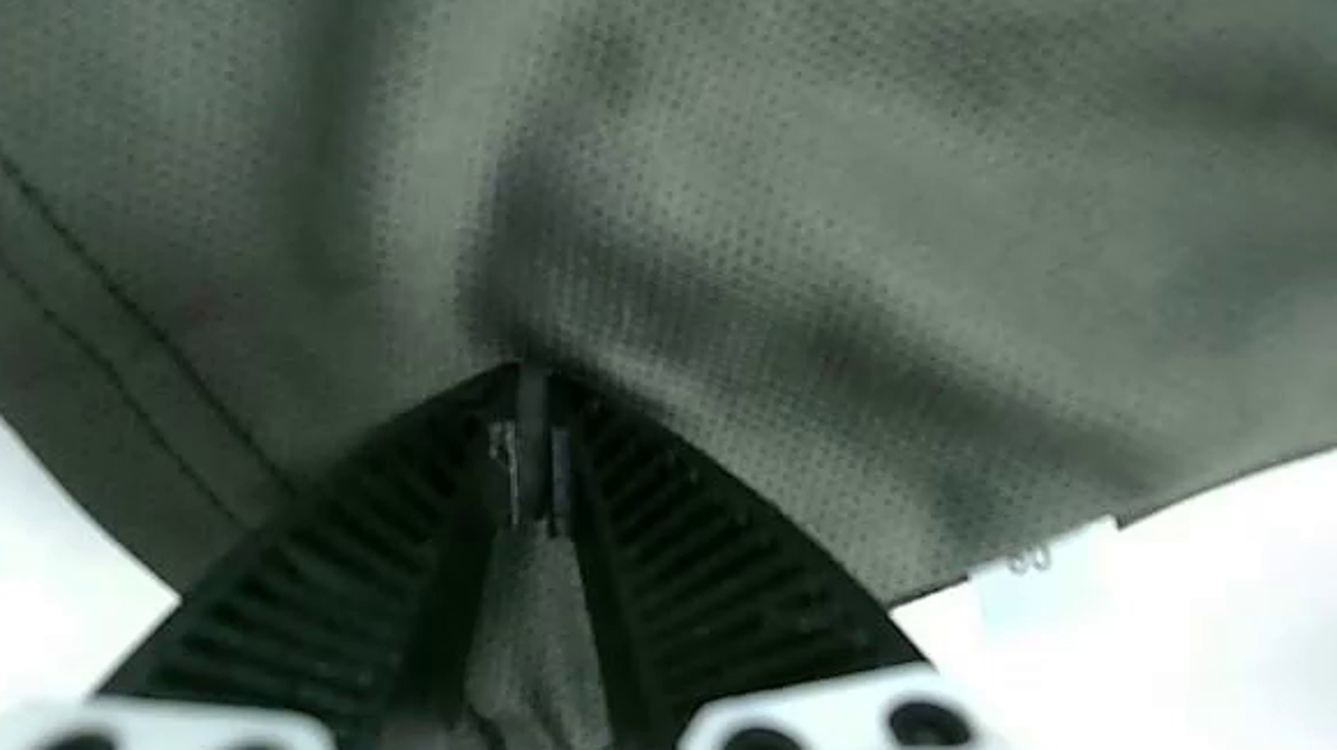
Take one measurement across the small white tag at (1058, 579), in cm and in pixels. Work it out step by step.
Real size ≈ 1.7 cm
Edge pixels: (982, 611), (1104, 561)
Size in pixels = √((1104 - 982)² + (611 - 561)²) = 132 px
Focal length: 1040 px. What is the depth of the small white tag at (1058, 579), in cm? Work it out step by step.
Distance from the camera = focal length × real size / size in pixels = 1040 × 1.7 / 132 = 13.4 cm
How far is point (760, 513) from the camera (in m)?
0.094
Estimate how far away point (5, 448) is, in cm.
12.6
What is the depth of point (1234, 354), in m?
0.127
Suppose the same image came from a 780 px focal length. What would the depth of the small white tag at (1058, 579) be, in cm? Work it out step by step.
Distance from the camera = focal length × real size / size in pixels = 780 × 1.7 / 132 = 10.0 cm
